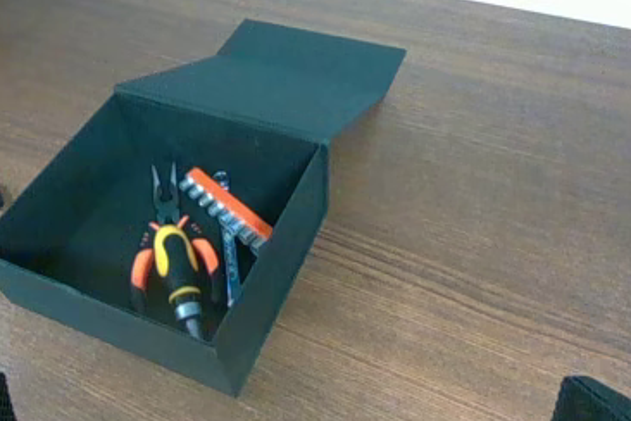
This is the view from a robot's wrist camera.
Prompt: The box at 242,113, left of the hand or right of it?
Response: Left.

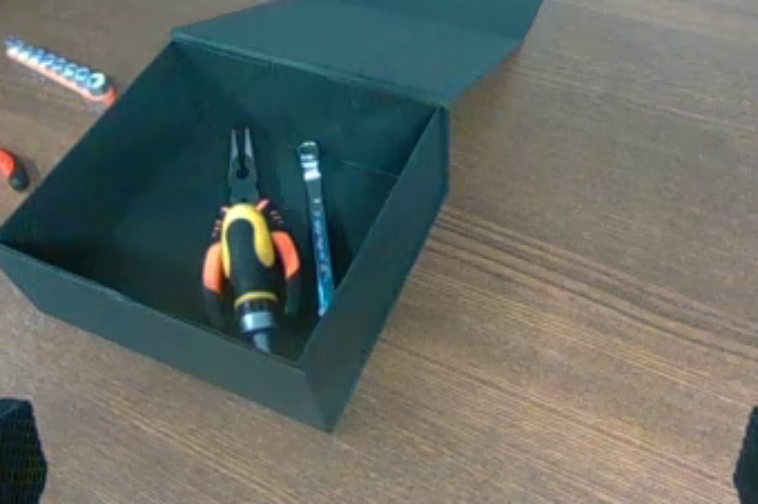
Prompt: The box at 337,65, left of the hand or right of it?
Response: Left.

